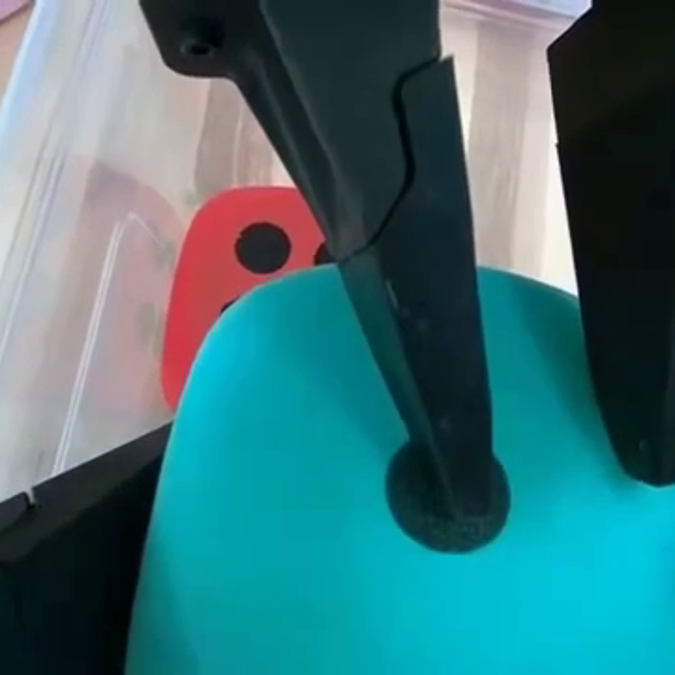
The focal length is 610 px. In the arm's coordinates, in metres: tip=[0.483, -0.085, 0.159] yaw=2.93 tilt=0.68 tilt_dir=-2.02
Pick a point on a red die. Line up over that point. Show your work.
Red die: at (252, 240)
Going straight down, the gripper lands at: (432, 443)
Gap right in the picture ~ -0.036 m
Gap up in the picture ~ 0.075 m
Picture right, in the arm's axes = (cos(yaw), sin(yaw)) = (cos(2.93), sin(2.93)) = (-0.978, 0.210)
Picture up, in the arm's axes = (-sin(yaw), cos(yaw)) = (-0.210, -0.978)
Move = gap right * picture right + gap up * picture up = -0.036 * (-0.978, 0.210) + 0.075 * (-0.210, -0.978) = (0.019, -0.081) m
Goal = tip + move = (0.483, -0.085) + (0.019, -0.081) = (0.502, -0.166) m
Length of the move = sqrt(0.019**2 + (-0.081)**2) = 0.083 m
Lined up before the move (within 0.02 m)? 0.083 >= 0.02, so no
